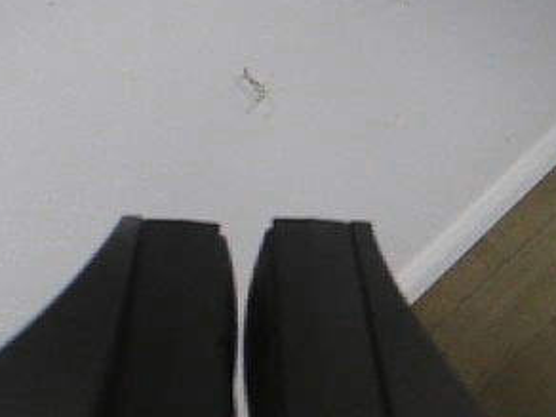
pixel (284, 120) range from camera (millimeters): 364
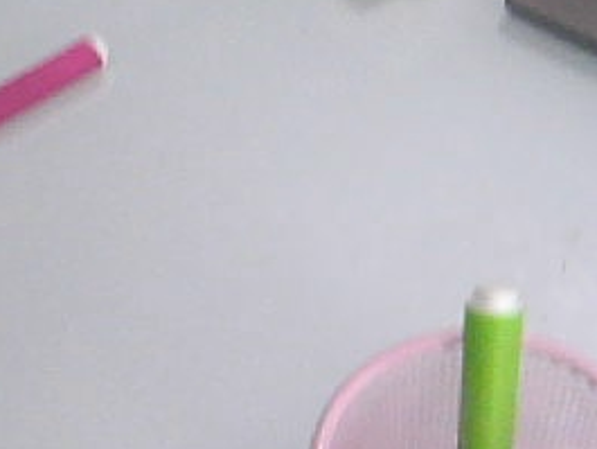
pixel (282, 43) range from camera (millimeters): 573
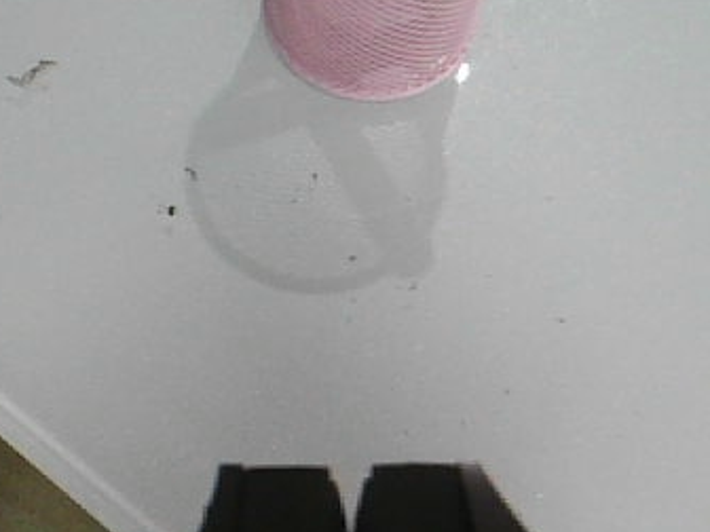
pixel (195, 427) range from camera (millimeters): 337
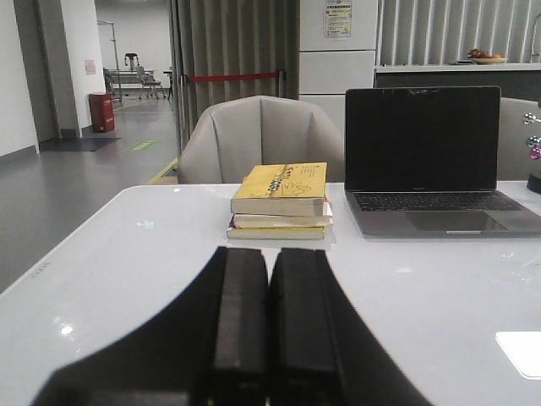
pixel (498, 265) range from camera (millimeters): 567
